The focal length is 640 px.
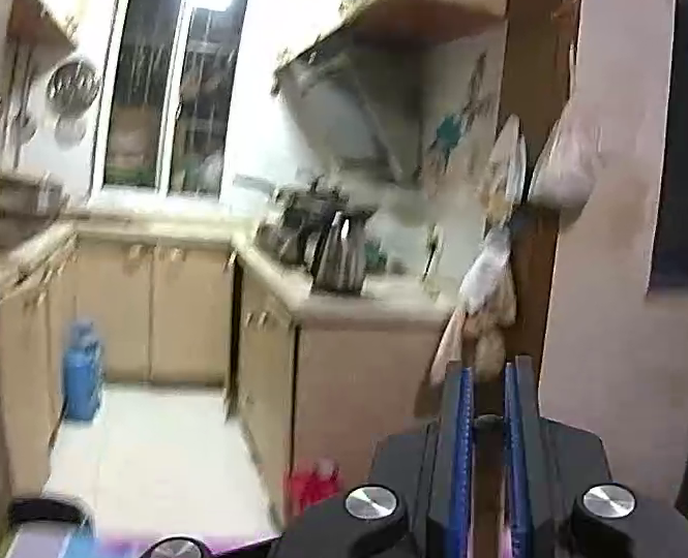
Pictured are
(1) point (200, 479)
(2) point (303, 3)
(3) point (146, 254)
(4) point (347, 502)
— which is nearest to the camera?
(4) point (347, 502)

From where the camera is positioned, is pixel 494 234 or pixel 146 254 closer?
pixel 494 234

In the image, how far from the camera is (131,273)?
297.4cm

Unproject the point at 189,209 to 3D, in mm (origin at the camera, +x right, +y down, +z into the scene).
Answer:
(-850, -361, 3407)

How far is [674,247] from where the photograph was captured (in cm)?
178.1

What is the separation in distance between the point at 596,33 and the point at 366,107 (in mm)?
993

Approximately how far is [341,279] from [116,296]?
5.149 ft

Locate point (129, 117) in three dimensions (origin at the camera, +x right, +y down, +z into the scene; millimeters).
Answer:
(-1229, -858, 3358)

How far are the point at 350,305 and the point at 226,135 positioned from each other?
2.128m

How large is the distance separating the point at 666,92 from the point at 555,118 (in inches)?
17.14

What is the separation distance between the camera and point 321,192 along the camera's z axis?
2.426m

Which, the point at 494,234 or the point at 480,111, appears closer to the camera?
the point at 494,234

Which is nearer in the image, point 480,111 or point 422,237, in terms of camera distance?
point 480,111

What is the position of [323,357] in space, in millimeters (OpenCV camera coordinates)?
(-59, 211, 1728)

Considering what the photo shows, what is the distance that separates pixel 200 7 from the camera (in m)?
3.350

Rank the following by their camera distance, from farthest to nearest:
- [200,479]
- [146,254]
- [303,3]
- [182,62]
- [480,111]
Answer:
[182,62]
[146,254]
[303,3]
[200,479]
[480,111]

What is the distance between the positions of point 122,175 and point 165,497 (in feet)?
6.372

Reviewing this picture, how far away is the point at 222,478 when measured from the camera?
90.48 inches

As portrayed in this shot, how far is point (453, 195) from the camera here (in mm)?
2074

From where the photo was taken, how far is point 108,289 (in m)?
2.954

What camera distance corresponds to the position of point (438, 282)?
83.78 inches

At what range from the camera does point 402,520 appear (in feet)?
0.260

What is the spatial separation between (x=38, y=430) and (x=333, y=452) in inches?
40.71
